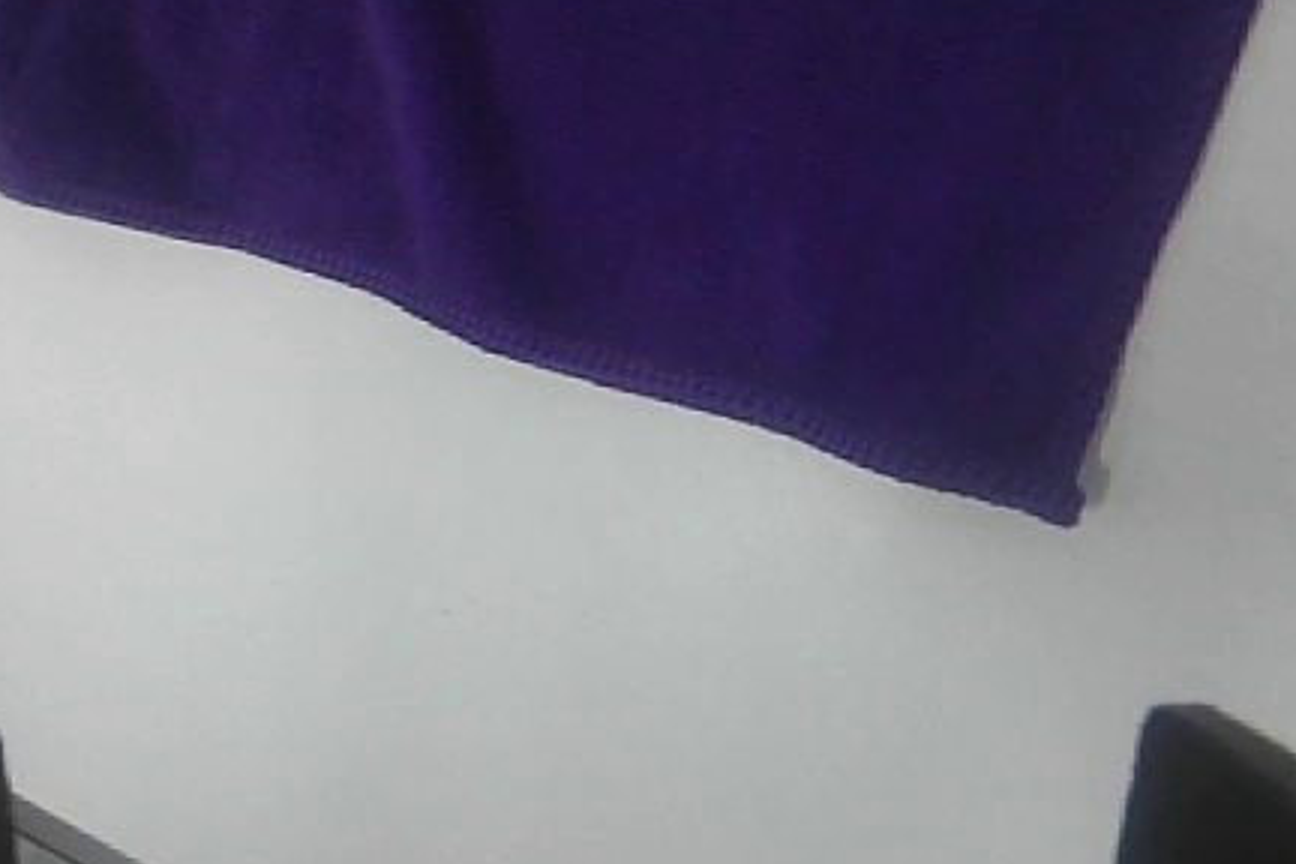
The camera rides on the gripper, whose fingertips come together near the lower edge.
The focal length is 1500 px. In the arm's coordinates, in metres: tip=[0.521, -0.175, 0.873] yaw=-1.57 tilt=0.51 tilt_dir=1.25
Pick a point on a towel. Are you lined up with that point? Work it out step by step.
Towel: at (499, 43)
Going straight down, the gripper lands at: (930, 489)
Gap right in the picture ≈ -0.079 m
Gap up in the picture ≈ 0.068 m
Picture right, in the arm's axes = (cos(yaw), sin(yaw)) = (cos(-1.57), sin(-1.57)) = (0.001, -1.000)
Picture up, in the arm's axes = (-sin(yaw), cos(yaw)) = (1.000, 0.001)
Move = gap right · picture right + gap up · picture up = -0.079 · (0.001, -1.000) + 0.068 · (1.000, 0.001) = (0.068, 0.079) m
New position = tip + move = (0.521, -0.175) + (0.068, 0.079) = (0.589, -0.096) m
Distance to move = √(0.068² + 0.079²) = 0.104 m
Lined up (within 0.02 m)? 0.104 ≥ 0.02, so no
